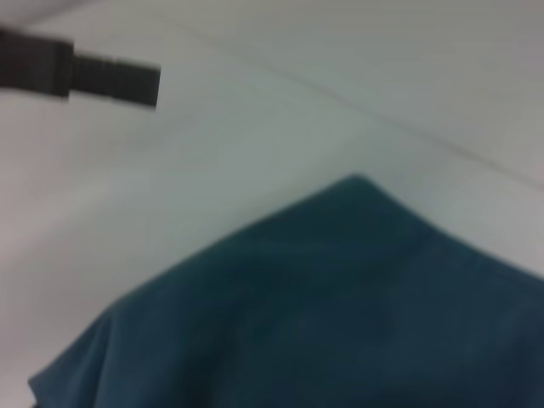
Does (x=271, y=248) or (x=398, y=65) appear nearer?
(x=271, y=248)

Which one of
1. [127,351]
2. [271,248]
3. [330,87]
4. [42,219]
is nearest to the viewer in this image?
[127,351]

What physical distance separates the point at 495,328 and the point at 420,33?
35.3 centimetres

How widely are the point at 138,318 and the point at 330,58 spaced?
13.24 inches

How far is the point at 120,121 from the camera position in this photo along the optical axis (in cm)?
49.9

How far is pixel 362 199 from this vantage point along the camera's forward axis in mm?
382

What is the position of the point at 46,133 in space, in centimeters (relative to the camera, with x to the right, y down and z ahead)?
(-22.1, -6.9, 49.8)

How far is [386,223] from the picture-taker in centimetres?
36.2

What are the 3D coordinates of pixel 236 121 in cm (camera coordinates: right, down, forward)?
(-3.7, -7.8, 47.7)

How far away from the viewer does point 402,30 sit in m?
0.555

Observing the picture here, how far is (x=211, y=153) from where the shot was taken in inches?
17.59

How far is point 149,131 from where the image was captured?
482 mm

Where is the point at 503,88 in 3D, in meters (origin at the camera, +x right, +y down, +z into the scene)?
(0.199, -0.103, 0.457)

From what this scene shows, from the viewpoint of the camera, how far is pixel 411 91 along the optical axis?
0.472 meters

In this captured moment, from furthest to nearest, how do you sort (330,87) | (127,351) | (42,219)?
1. (330,87)
2. (42,219)
3. (127,351)

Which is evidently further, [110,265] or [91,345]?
[110,265]

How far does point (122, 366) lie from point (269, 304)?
9.3 cm

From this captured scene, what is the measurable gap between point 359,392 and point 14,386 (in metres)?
0.204

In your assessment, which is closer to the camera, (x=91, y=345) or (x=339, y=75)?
(x=91, y=345)

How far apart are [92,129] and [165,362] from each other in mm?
278

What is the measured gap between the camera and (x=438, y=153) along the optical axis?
40.7 centimetres

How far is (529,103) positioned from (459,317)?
22.9 centimetres

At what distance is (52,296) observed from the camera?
1.164 feet
